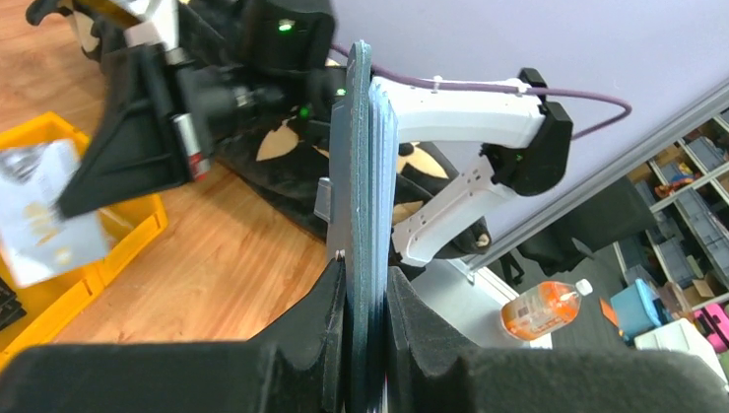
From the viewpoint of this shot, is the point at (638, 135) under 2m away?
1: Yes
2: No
1: Yes
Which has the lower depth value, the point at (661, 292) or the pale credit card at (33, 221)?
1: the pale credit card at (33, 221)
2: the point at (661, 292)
1: the pale credit card at (33, 221)
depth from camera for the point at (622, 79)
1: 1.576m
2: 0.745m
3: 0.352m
2: 0.745m
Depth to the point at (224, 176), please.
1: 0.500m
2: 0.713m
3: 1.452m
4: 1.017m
2: 0.713m
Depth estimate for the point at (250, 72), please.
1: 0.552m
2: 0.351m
2: 0.351m
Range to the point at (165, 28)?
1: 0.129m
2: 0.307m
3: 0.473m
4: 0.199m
2: 0.307m
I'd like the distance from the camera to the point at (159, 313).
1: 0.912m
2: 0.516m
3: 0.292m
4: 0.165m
2: 0.516m
